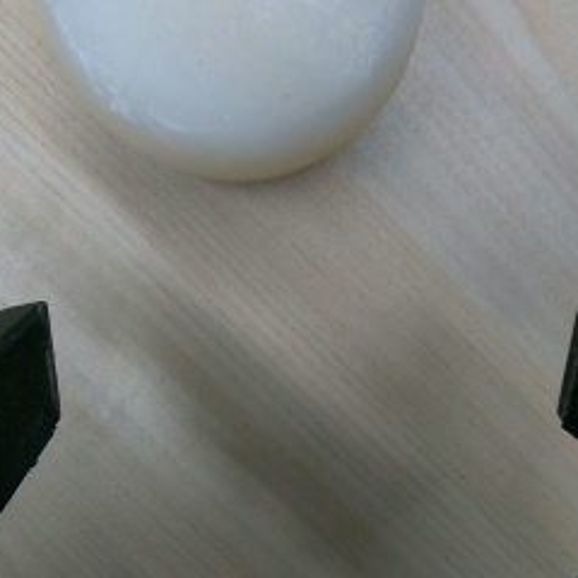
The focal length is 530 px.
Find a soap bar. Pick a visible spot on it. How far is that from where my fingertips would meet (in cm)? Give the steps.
Where the fingertips would meet: at (303, 319), depth: about 11.2 cm
Soap bar: at (234, 73), depth: about 8.1 cm
Forward = object depth - fingertip depth = 8.1 - 11.2 = -3.1 cm
Right of the fingertips: about -1.3 cm
Down from the fingertips: about -4.0 cm
Distance = sqrt(forward^2 + right^2 + down^2) = sqrt((-3.1)^2 + (-1.3)^2 + (-4.0)^2) = 5.2 cm
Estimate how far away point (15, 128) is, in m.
0.118
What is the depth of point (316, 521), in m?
0.130
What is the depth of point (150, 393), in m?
0.126
